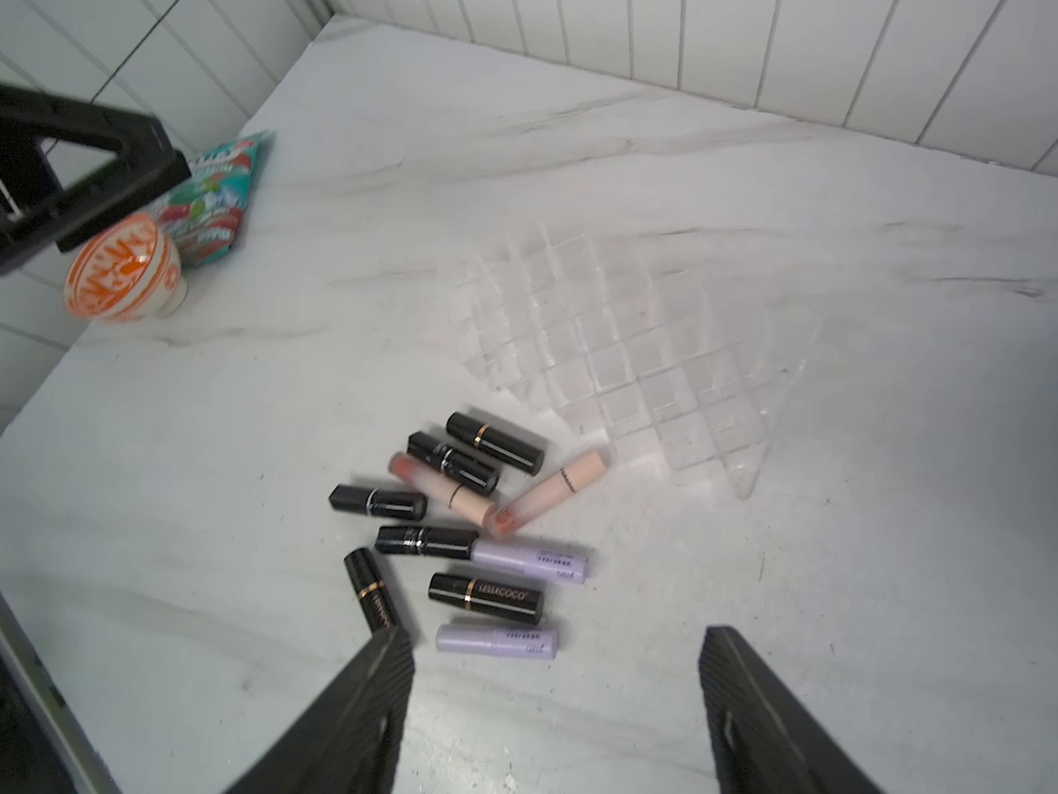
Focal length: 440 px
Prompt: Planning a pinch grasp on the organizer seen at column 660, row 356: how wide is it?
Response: 145 mm

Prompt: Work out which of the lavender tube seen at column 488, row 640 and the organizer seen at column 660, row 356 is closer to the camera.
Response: the lavender tube

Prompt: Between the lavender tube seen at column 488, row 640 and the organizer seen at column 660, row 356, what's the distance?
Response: 226 mm

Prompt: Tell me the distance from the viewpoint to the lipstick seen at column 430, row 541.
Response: 322 mm

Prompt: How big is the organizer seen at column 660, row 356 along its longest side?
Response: 297 mm

